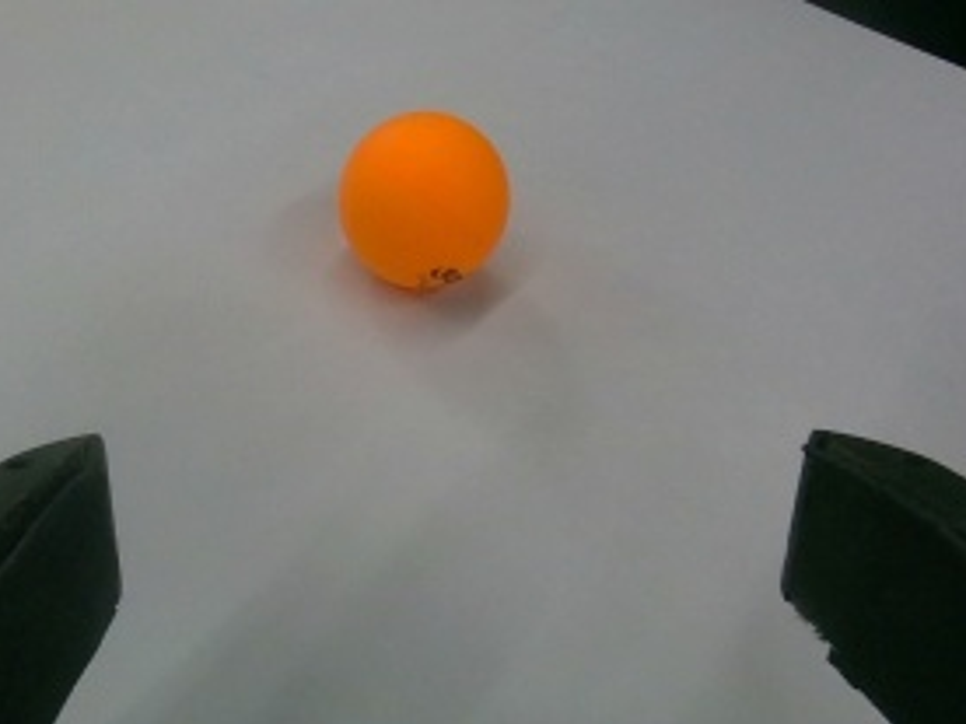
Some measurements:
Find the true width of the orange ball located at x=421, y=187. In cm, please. 3.8cm.
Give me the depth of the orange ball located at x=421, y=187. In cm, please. 16.4cm.
